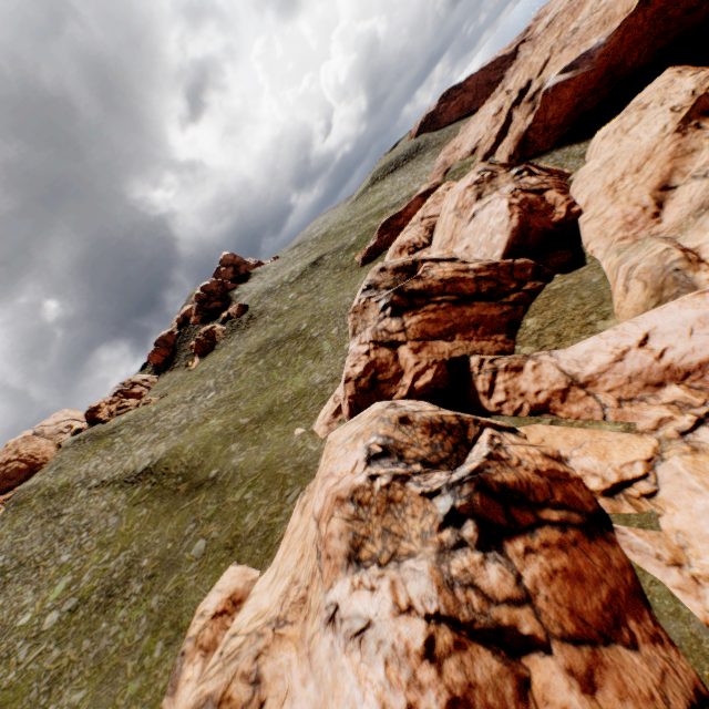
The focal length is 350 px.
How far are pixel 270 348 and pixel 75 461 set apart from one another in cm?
2913

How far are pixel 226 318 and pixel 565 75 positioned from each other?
56.6m

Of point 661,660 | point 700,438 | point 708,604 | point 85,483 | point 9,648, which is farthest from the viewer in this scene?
point 85,483

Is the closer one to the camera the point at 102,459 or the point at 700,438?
the point at 700,438

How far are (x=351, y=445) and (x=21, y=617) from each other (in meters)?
32.6

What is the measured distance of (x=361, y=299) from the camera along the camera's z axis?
2723 cm

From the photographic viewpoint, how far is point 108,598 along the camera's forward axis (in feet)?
83.0

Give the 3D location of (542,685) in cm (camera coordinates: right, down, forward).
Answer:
(443, 781, 837)

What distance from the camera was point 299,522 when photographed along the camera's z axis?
1919 centimetres

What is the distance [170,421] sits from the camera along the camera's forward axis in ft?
145

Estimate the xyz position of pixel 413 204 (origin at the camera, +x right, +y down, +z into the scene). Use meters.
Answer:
(8.45, -21.41, 50.56)

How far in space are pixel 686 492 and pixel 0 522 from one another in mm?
62695

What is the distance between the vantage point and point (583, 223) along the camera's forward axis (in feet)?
82.4

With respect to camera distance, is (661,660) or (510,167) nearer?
(661,660)

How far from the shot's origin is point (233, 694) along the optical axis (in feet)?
43.5

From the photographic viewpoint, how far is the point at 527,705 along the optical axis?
8.29 metres

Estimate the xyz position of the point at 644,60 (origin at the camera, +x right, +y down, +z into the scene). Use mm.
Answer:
(31079, -31554, 38031)

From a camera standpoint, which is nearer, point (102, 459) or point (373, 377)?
point (373, 377)

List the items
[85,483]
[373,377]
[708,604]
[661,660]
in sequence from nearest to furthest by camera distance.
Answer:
1. [661,660]
2. [708,604]
3. [373,377]
4. [85,483]

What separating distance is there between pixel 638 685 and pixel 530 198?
2907cm

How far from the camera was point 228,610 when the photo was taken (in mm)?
18172

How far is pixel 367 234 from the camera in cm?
5838

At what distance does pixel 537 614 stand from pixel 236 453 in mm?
26309
